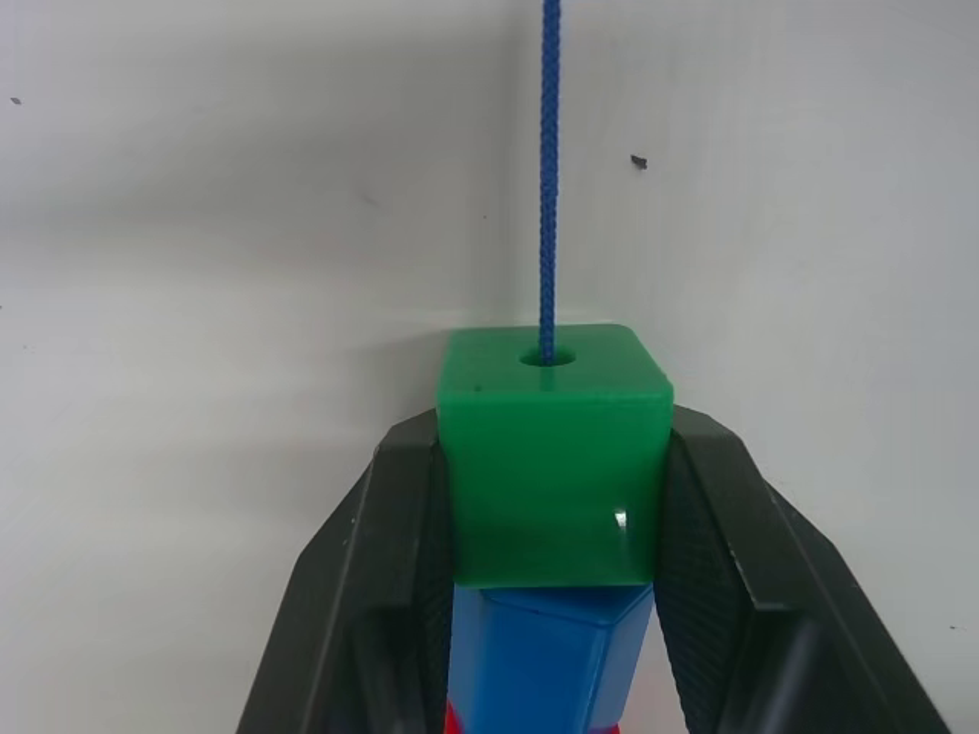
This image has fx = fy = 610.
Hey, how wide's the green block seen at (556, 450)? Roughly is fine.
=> about 3 centimeters
